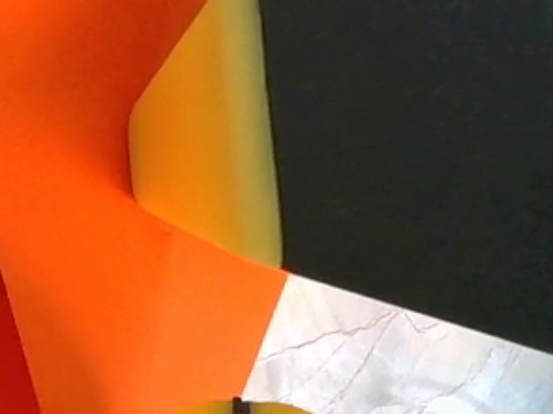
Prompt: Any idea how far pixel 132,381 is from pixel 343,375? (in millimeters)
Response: roughly 79 mm

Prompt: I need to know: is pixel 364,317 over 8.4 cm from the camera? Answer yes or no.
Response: Yes

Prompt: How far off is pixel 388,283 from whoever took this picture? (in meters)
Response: Looks like 0.080 m.

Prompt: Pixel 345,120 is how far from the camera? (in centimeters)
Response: The camera is 8.1 cm from pixel 345,120.

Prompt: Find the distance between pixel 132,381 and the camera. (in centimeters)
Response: Its depth is about 12.8 cm.

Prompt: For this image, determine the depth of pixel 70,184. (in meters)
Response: It's 0.113 m away.

